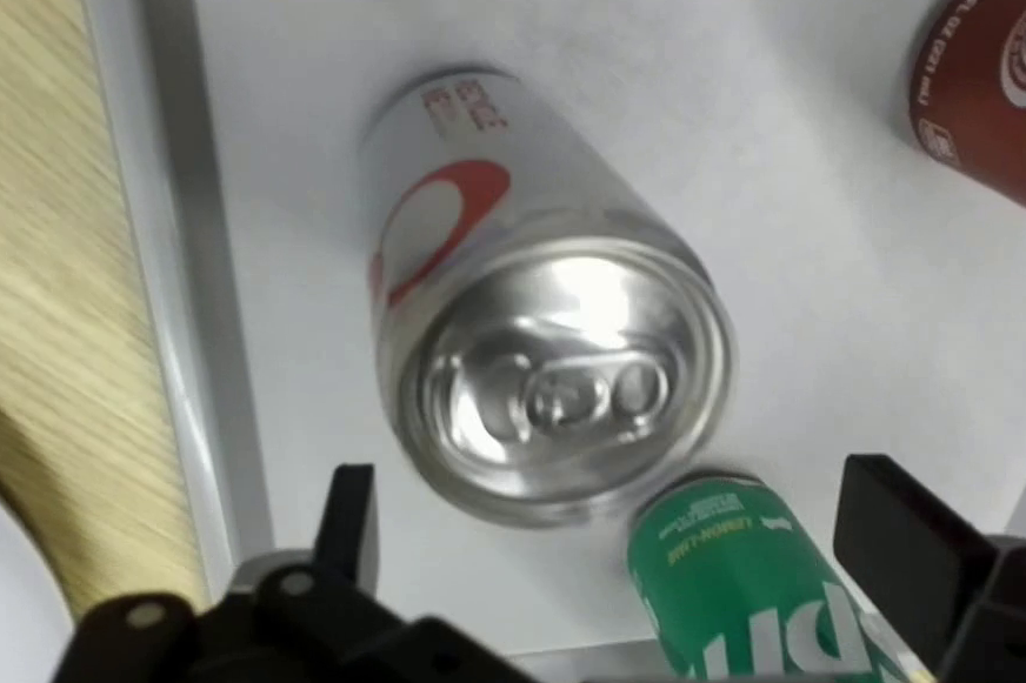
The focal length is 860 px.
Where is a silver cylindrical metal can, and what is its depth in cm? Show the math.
Position in the image: (551, 300)
Opposite edges: (391, 427), (632, 192)
Span in pixels = √((632 - 391)² + (427 - 192)²) = 337 px
Actual span ≈ 5.7 cm
Depth = focal length × actual span / span in pixels = 860 × 5.7 / 337 = 14.5 cm
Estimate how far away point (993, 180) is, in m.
0.200
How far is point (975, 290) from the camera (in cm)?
26.1
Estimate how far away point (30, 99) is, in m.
0.198
